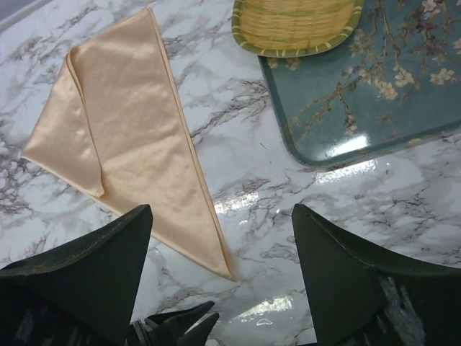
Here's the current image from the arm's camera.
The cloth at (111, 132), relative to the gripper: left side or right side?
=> left
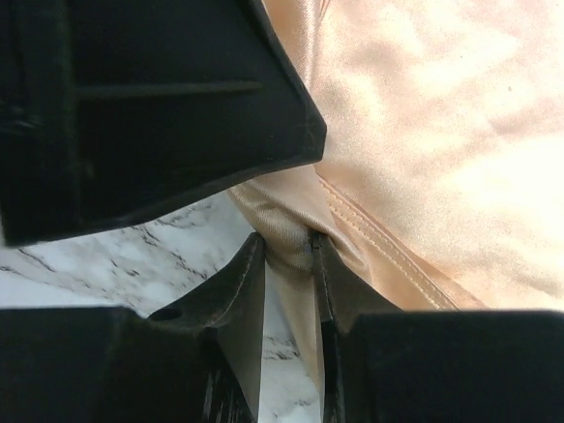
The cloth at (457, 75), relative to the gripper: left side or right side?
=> right
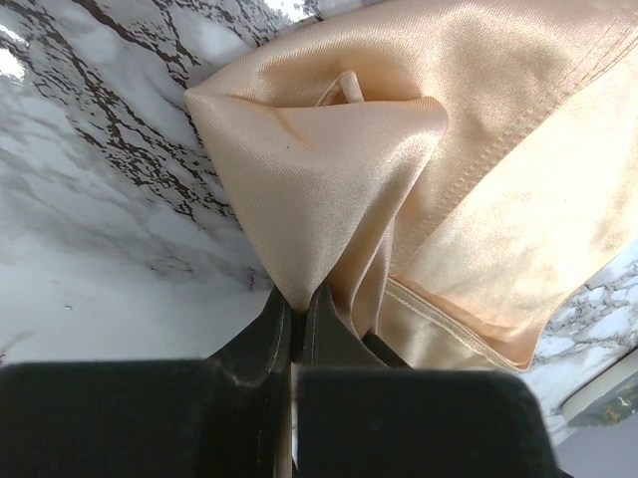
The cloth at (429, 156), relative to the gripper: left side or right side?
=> right
